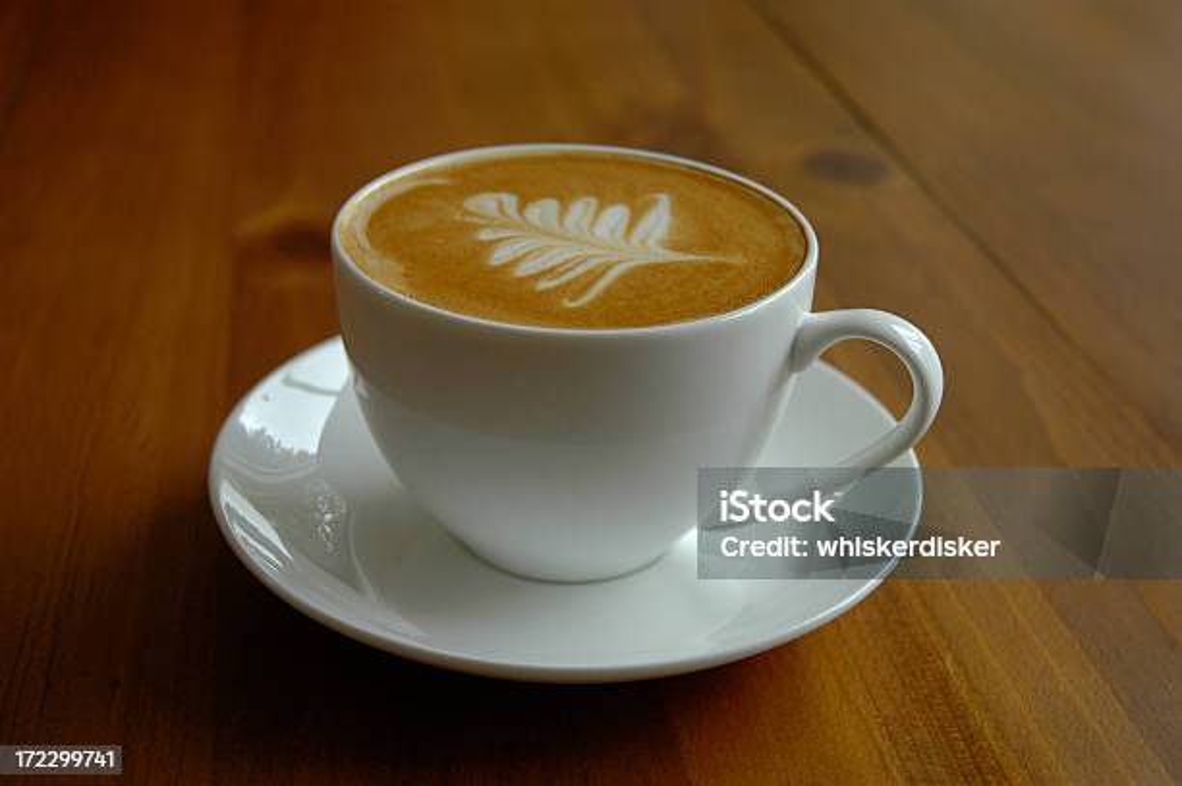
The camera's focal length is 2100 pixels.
What's the distance between the white saucer seen at 470,605 and the cup handle seen at 906,354, in millimeters?

Estimated: 105 millimeters.

Can you tell how far the cup handle is from the camera, in millimeters?

It's roughly 437 millimeters from the lens.

Tell me how far it is between the white coffee cup seen at 593,406 and the coffee seen at 572,240. Give it in millimeters.

About 56 millimeters.

Could you tell me how far apart the surface at 790,493 and the cup rim seen at 549,329 really are, in millimeters?

My estimate is 86 millimeters.

